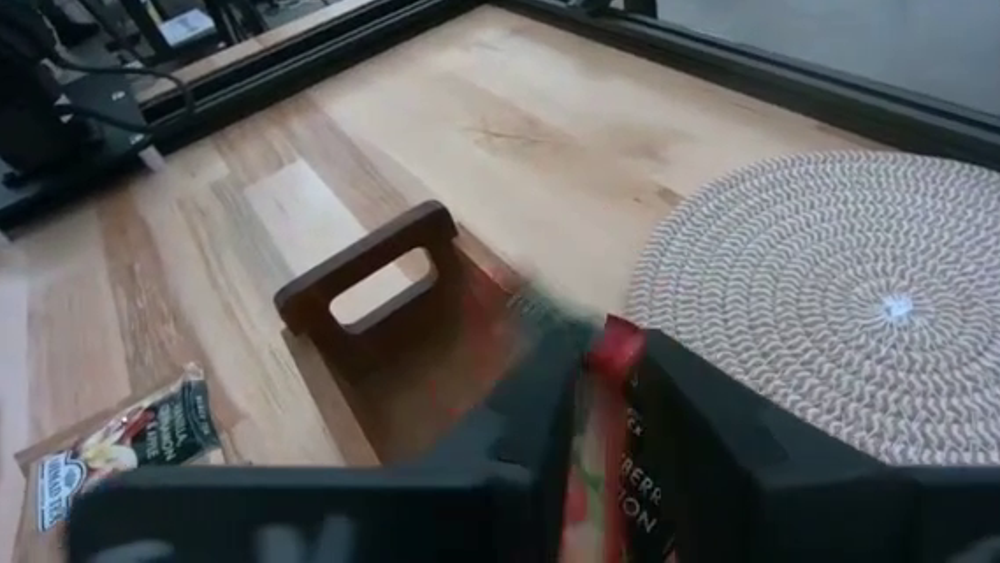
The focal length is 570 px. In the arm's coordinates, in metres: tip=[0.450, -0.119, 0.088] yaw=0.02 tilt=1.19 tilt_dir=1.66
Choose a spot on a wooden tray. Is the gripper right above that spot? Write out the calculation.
Wooden tray: pixel (401, 368)
Spot straight below the gripper: (634, 538)
Gap right in the picture ≈ -0.087 m
Gap up in the picture ≈ 0.070 m
Picture right, in the arm's axes = (cos(yaw), sin(yaw)) = (cos(0.02), sin(0.02)) = (1.000, 0.020)
Picture up, in the arm's axes = (-sin(yaw), cos(yaw)) = (-0.020, 1.000)
Move = gap right × picture right + gap up × picture up = -0.087 × (1.000, 0.020) + 0.070 × (-0.020, 1.000) = (-0.088, 0.068) m
New position = tip + move = (0.450, -0.119) + (-0.088, 0.068) = (0.362, -0.051) m
Distance to move = √((-0.088)² + 0.068²) = 0.111 m
Lined up (within 0.02 m)? 0.111 ≥ 0.02, so no
